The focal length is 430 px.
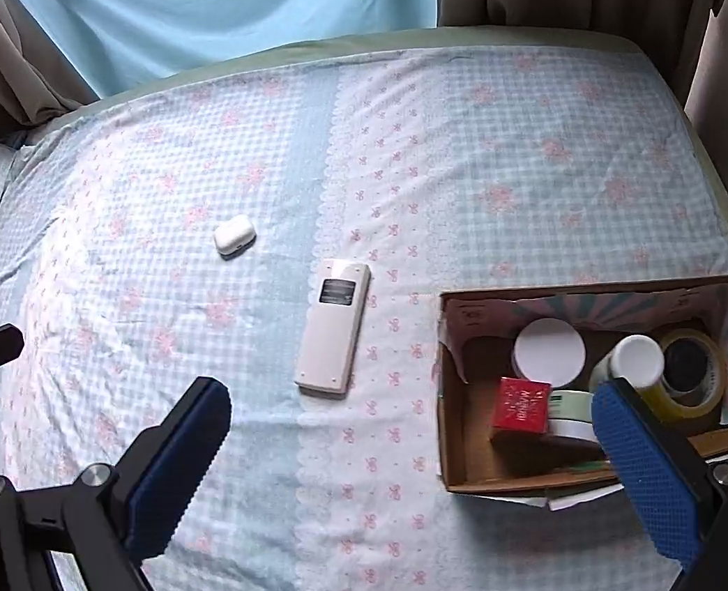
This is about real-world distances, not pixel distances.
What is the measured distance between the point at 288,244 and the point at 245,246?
6.5cm

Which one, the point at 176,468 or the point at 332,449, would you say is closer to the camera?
the point at 176,468

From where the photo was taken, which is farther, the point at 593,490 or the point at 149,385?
the point at 149,385

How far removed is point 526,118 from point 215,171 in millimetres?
487

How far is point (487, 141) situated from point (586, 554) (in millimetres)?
530

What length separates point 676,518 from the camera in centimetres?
6.0

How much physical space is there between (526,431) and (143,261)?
1.844ft

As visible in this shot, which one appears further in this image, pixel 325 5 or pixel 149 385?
pixel 325 5

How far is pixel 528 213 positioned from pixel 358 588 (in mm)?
469

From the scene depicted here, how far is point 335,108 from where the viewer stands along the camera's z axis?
640 millimetres

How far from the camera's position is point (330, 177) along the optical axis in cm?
58.1

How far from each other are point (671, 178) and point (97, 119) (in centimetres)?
113.6

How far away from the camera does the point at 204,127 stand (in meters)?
0.689

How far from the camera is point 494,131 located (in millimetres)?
558

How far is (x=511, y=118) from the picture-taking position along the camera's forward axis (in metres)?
0.562

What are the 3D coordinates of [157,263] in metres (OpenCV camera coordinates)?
(-0.308, -0.042, 0.582)

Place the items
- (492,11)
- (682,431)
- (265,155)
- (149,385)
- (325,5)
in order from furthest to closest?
(325,5)
(492,11)
(265,155)
(149,385)
(682,431)

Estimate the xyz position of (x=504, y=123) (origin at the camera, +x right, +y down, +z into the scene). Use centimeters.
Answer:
(20.1, -24.8, 56.1)

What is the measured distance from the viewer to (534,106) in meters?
0.564

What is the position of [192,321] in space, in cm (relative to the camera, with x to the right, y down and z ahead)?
(-22.5, 3.7, 53.0)

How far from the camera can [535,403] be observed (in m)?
0.307

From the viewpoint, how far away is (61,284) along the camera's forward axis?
2.005 ft

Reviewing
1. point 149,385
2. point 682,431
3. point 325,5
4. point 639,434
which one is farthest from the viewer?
point 325,5
